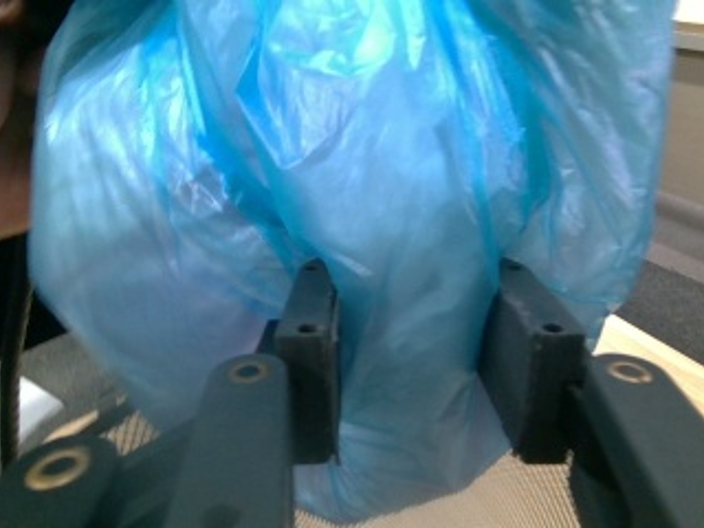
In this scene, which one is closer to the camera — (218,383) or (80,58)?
(218,383)

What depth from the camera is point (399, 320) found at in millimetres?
92

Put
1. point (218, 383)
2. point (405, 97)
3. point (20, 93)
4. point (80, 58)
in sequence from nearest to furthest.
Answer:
point (218, 383) < point (405, 97) < point (80, 58) < point (20, 93)

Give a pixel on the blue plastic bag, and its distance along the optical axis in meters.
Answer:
(342, 199), 0.089 meters

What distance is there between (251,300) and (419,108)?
0.05m

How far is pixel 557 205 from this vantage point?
0.10 meters

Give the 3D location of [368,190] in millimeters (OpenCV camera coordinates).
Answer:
(3, -13, 87)

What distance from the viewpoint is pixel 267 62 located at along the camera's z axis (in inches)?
3.60

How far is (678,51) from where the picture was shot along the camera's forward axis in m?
1.30

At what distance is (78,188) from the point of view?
102 mm

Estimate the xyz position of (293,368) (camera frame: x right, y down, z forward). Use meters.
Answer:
(-0.009, 0.016, 0.075)

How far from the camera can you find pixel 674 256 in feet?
5.28

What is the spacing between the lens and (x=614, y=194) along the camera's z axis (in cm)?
10.5

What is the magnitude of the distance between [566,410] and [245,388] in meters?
0.05

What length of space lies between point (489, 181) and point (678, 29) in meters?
1.61

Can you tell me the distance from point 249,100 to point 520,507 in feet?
1.35

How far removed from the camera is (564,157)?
0.10m

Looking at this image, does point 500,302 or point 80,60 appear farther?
point 80,60
